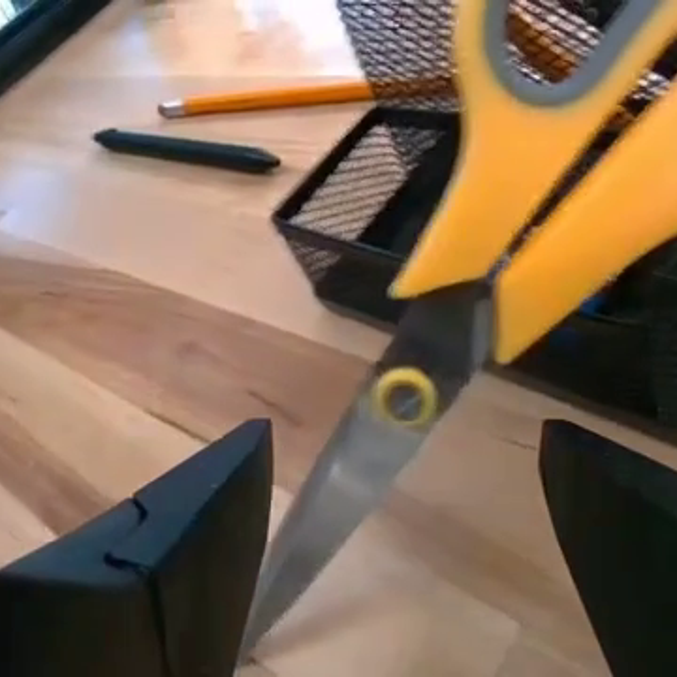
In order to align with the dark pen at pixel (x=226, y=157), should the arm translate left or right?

Left.

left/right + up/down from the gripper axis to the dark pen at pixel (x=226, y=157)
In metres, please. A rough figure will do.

Left by 0.07 metres and up by 0.04 metres.

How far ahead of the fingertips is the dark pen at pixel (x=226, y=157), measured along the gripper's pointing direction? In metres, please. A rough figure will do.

0.18 metres.

